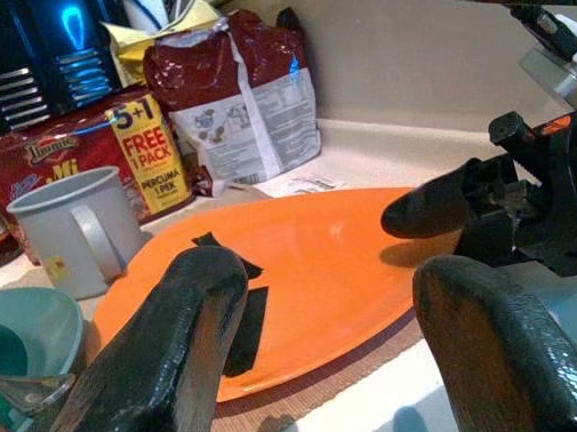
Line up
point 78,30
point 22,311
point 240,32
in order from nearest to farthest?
point 22,311, point 240,32, point 78,30

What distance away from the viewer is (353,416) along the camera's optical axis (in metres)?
0.179

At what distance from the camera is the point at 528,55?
0.667 feet

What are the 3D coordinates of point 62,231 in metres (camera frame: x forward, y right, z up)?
(0.321, -0.156, -0.011)

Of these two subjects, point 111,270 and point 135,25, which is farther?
point 135,25

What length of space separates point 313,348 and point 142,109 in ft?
1.116

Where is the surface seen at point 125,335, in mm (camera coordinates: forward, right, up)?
(68, -24, -17)

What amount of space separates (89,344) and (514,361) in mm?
252

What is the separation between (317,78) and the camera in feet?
1.746

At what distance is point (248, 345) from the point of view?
23.3 cm

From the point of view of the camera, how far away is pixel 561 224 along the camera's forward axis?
6.49 inches

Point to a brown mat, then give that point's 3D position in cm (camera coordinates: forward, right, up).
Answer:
[279,407], at (19.1, -0.4, -8.0)

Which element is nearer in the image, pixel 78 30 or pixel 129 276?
pixel 129 276

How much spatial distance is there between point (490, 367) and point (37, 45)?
673mm

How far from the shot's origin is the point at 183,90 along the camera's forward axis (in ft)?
1.540

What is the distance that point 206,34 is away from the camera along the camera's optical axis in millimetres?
471

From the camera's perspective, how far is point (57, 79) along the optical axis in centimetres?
61.2

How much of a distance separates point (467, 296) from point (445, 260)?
0.017 meters
